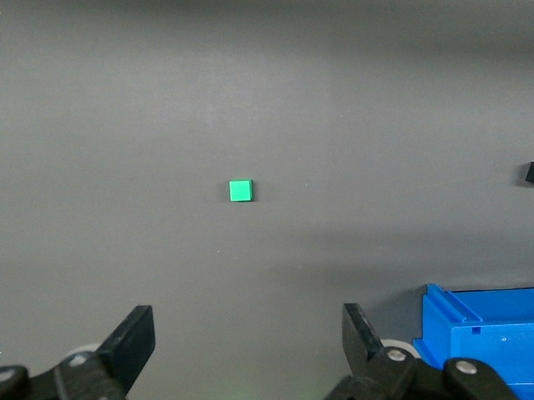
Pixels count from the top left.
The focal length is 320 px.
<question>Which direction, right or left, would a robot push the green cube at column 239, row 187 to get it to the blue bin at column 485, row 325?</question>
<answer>Right.</answer>
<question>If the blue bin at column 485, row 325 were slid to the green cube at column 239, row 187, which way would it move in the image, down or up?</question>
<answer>Up.</answer>
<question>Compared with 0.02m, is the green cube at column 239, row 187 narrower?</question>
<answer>No.</answer>
